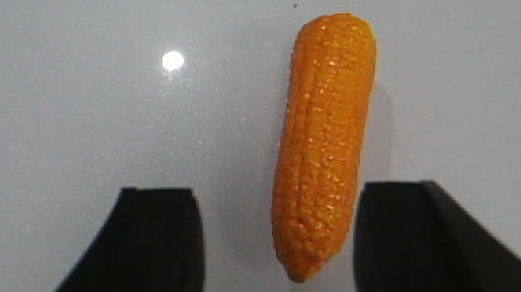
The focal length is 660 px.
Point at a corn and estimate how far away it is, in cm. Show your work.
Position in the image: (333, 57)
Edge pixels: (303, 281), (340, 14)
Size in the image = √((340 - 303)² + (281 - 14)²) = 270 px
True size ≈ 13.3 cm
Distance = focal length · true size / size in the image = 660 · 13.3 / 270 = 32.5 cm
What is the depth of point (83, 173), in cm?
35.4
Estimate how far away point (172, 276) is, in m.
0.09
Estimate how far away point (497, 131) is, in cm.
35.4
